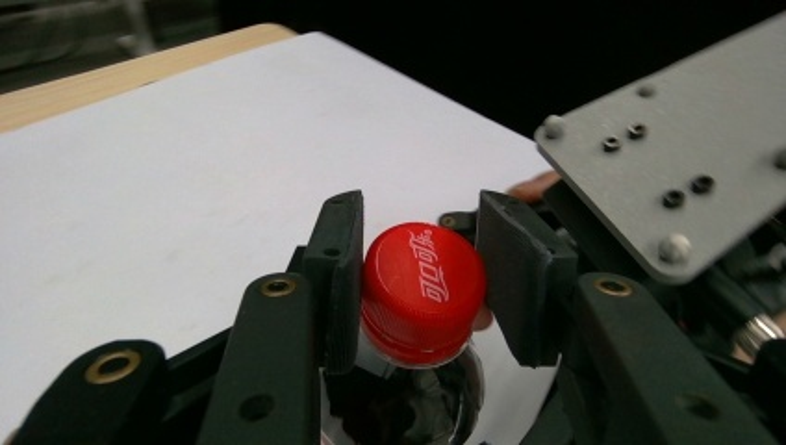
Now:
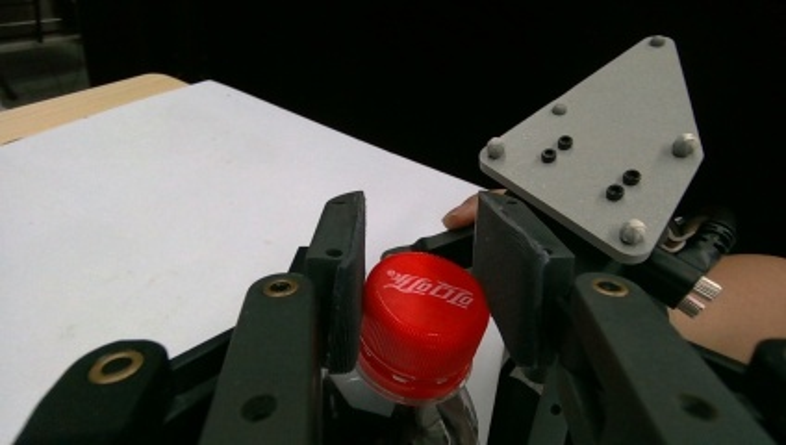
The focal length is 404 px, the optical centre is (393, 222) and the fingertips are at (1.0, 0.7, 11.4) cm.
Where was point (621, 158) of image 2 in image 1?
[701, 160]
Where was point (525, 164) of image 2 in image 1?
[582, 150]
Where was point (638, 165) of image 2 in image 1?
[718, 172]
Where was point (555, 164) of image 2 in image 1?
[617, 155]
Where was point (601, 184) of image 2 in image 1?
[662, 187]
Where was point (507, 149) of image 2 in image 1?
[566, 130]
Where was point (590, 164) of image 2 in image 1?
[659, 161]
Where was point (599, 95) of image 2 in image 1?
[703, 79]
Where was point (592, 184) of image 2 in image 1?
[651, 185]
